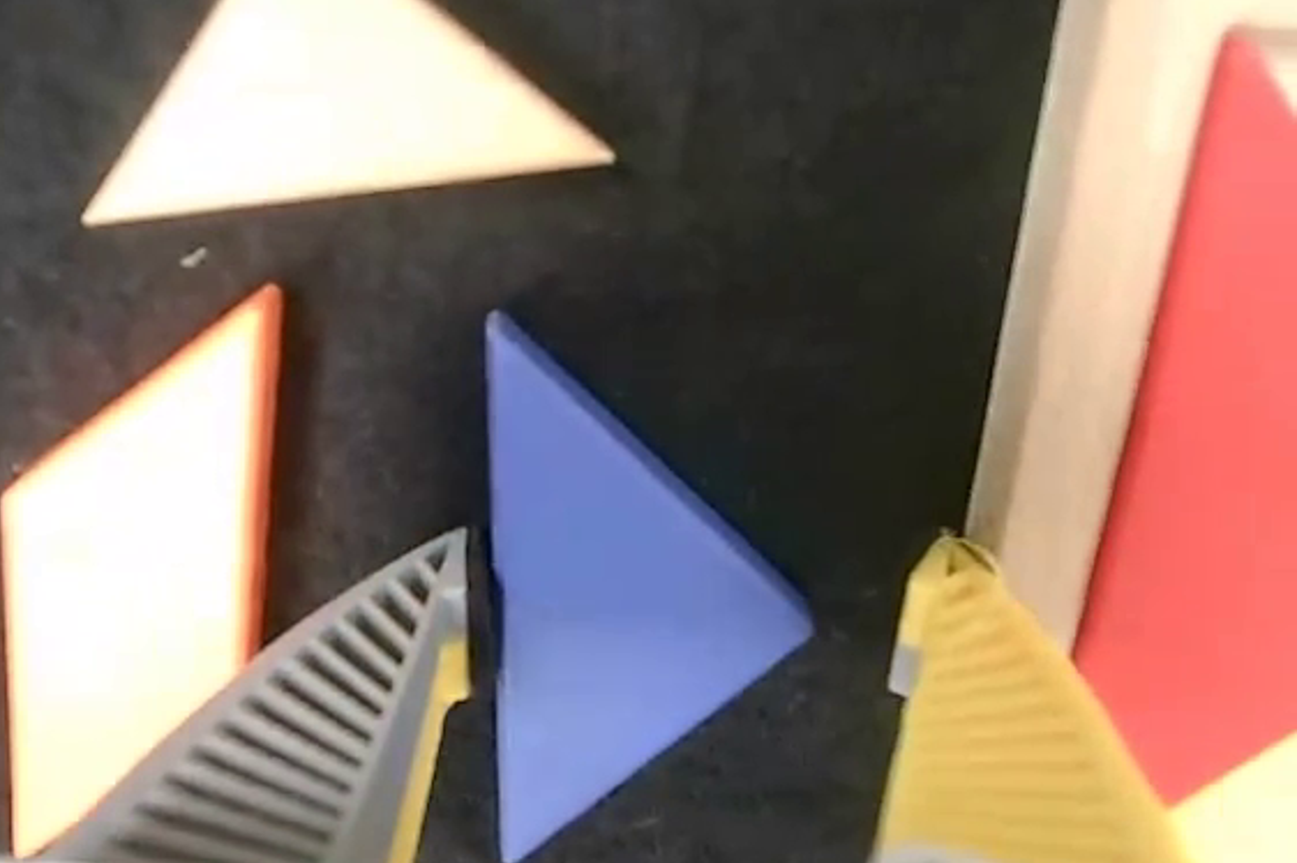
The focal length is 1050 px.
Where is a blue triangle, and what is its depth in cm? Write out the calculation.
Position in the image: (642, 612)
Edges: (502, 589), (786, 582)
Span in the image = √((786 − 502)² + (589 − 582)²) = 284 px
Actual span ≈ 3.1 cm
Depth = focal length × actual span ÷ span in the image = 1050 × 3.1 ÷ 284 = 11.5 cm
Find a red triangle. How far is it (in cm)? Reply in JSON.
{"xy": [1187, 640], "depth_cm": 11.1}
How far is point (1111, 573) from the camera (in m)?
0.108
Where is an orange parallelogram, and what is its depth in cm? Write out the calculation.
Position in the image: (135, 531)
Edges: (4, 562), (262, 578)
Span in the image = √((262 − 4)² + (578 − 562)²) = 258 px
Actual span ≈ 2.5 cm
Depth = focal length × actual span ÷ span in the image = 1050 × 2.5 ÷ 258 = 10.2 cm
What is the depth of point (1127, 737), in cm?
11.6
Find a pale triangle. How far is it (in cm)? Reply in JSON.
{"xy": [324, 81], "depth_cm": 9.0}
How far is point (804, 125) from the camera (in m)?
0.098
